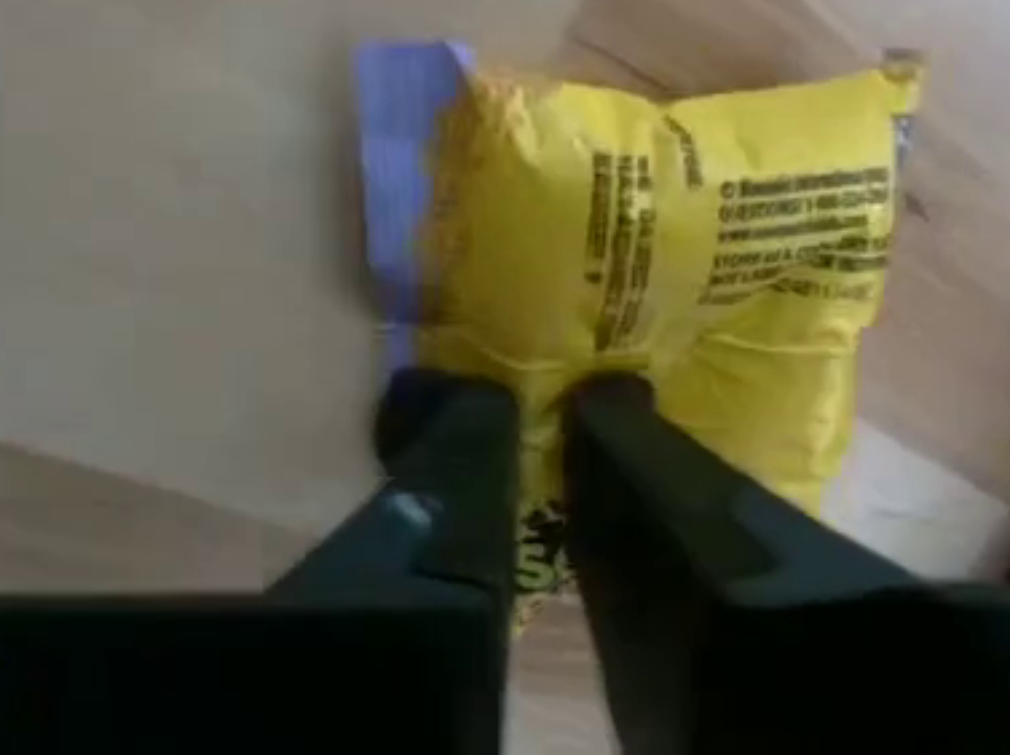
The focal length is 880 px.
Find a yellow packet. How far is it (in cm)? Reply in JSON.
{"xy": [652, 236], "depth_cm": 9.2}
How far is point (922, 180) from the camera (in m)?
0.134
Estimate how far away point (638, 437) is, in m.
0.084
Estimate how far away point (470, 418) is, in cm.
8.8
